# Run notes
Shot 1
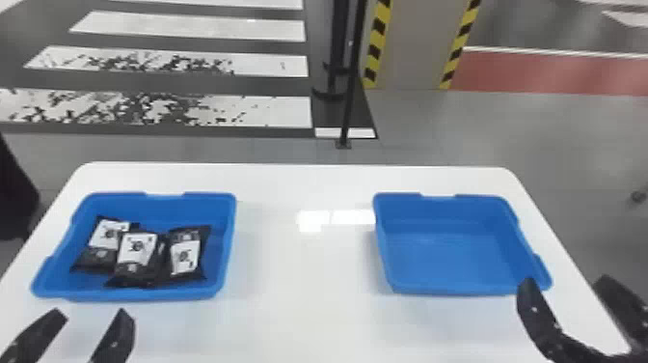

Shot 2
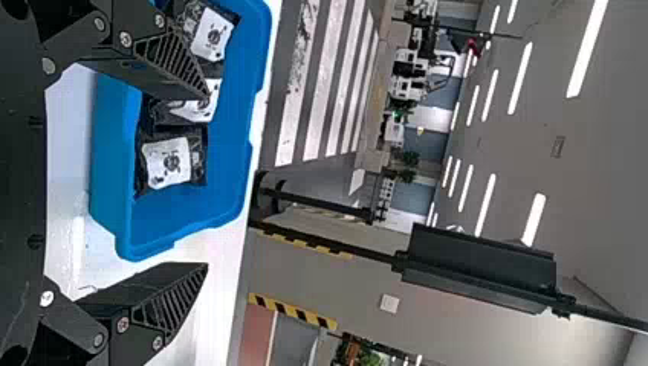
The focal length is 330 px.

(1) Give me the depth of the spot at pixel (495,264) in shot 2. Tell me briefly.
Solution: 5 feet.
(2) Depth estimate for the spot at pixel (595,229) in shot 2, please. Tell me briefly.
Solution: 9 feet from the camera.
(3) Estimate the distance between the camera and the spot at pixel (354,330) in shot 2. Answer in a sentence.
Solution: Its depth is about 9 feet.
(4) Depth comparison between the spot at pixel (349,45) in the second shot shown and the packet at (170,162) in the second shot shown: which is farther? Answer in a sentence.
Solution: The spot at pixel (349,45) in the second shot shown sits farther back.
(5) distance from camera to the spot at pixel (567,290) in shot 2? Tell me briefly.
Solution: 9 feet, roughly.
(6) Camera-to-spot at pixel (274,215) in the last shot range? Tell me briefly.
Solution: Somewhere near 10 feet.
